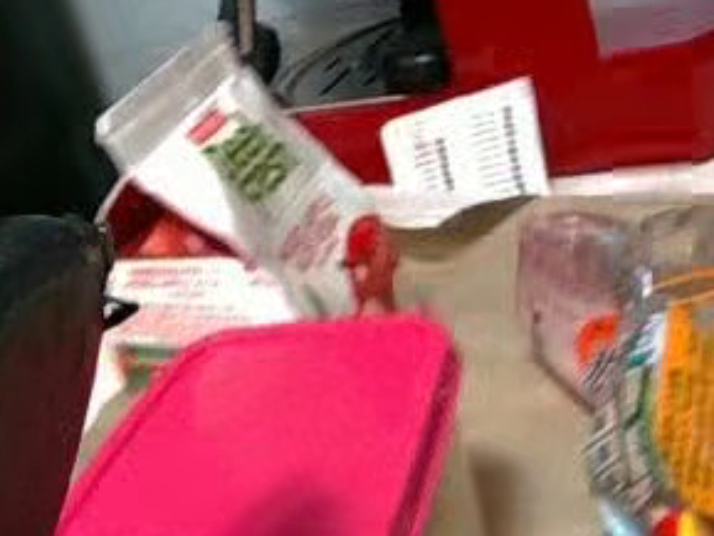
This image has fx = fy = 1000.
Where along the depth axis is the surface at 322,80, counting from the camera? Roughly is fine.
513mm
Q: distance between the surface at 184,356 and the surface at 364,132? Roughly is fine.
249mm
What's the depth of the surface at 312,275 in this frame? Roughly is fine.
269mm
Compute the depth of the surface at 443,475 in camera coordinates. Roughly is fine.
188mm
